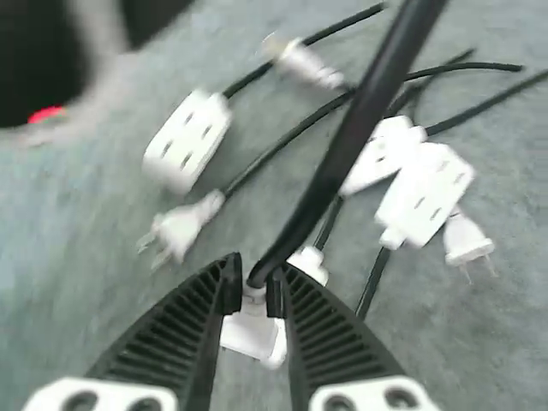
<question>Which one is deeper in the image, the outlet block at (187, 141) or the surface at (318, 294)?</question>
<answer>outlet block at (187, 141)</answer>
<question>Which is the more distant of the surface at (100, 370) and the surface at (211, 158)?</question>
<answer>surface at (211, 158)</answer>
<question>If you measured straight from the surface at (100, 370) to the outlet block at (187, 141) with a ruler, what would you get? Answer in centimetres. Number only.</question>
<answer>16.2</answer>
<question>Looking at this photo, is the surface at (88, 221) farther from the camera than the surface at (246, 18)?</question>
<answer>No.</answer>
<question>What's the range from the camera to the loose two-prong plug at (175, 232)? Answer in centimetres. Number only.</question>
<answer>22.5</answer>
<question>Is the surface at (88, 236) at less than 11 centimetres from the camera?</question>
<answer>No.</answer>
<question>Looking at this photo, what's the depth of the surface at (298, 109)? Answer in centimetres. Number only.</question>
<answer>26.1</answer>
